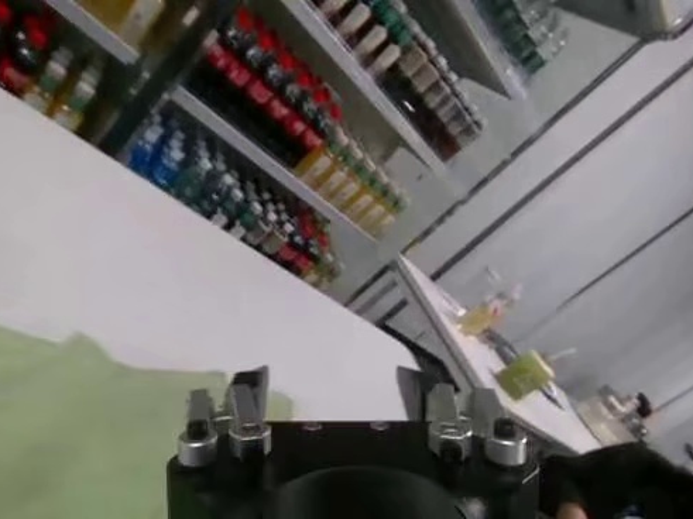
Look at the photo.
[request] Can you see a green cloth? Answer yes or no.
[reply] Yes.
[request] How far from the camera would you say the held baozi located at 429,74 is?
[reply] I can't find the held baozi in this picture.
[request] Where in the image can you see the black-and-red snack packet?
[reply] I'd need a view that shows the black-and-red snack packet, and this one doesn't.
